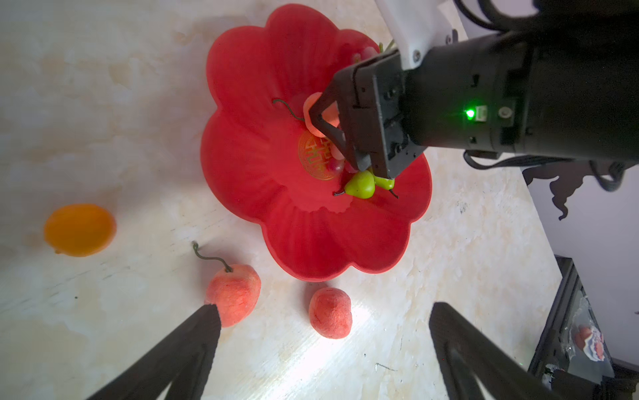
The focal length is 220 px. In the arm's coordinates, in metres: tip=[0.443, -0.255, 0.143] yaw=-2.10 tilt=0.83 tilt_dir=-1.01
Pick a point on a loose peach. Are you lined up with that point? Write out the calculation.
Loose peach: pixel (233, 297)
Spot straight below the gripper: (264, 285)
Error right in the image: about -0.024 m
Error up in the image: about -0.004 m
Image right, in the arm's axes = (cos(yaw), sin(yaw)) = (cos(-2.10), sin(-2.10)) = (-0.505, -0.863)
Image up, in the arm's axes = (-sin(yaw), cos(yaw)) = (0.863, -0.505)
Move = error right * image right + error up * image up = -0.024 * (-0.505, -0.863) + (-0.004) * (0.863, -0.505) = (0.009, 0.023) m
New position = tip + move = (0.443, -0.255) + (0.009, 0.023) = (0.452, -0.232) m
Distance to move = sqrt(0.009^2 + 0.023^2) = 0.025 m
Lined up (within 0.02 m)? 0.025 >= 0.02, so no
